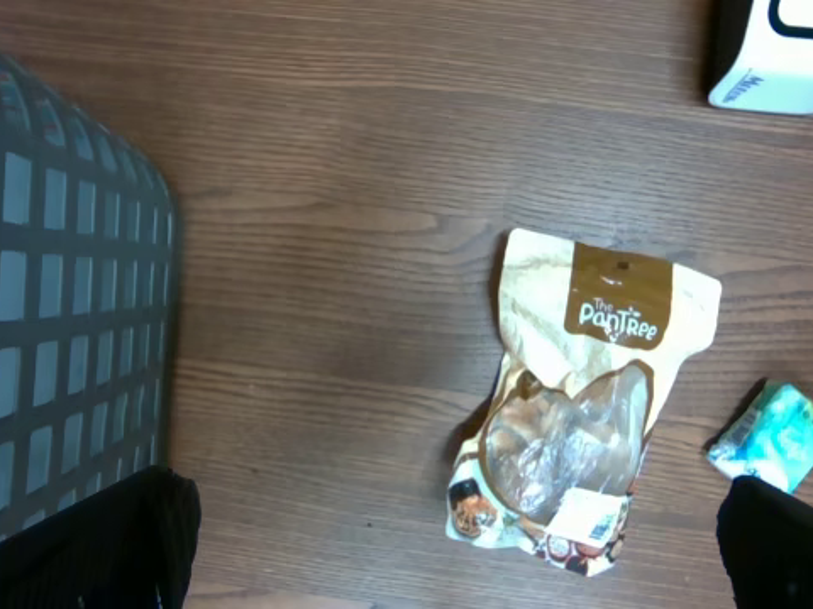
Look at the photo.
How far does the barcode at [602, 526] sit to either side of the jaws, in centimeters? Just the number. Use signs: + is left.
-10.2
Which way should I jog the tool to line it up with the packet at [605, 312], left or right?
right
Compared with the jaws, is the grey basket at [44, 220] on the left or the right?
left
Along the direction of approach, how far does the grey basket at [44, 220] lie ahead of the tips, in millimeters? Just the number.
145
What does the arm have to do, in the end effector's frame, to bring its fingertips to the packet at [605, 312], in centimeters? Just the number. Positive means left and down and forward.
[-9.8, 8.7, 24.4]
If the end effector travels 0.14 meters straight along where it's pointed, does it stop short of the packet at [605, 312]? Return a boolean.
True
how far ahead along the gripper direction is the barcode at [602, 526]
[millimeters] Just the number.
198
